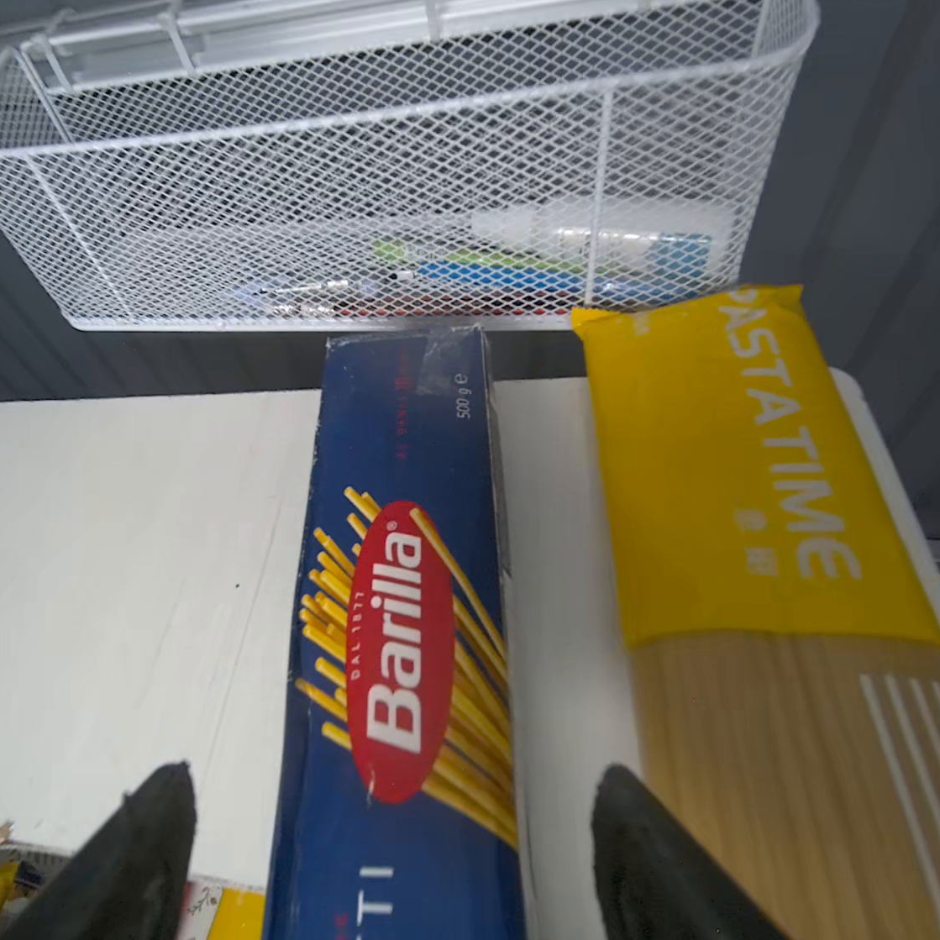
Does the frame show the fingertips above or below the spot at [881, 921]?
above
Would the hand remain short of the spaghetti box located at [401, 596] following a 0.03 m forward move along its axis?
yep
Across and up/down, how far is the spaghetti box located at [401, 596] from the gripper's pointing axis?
right: 0.004 m / down: 0.021 m
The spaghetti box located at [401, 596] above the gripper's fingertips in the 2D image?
yep
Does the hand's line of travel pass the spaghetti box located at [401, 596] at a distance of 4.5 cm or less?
yep
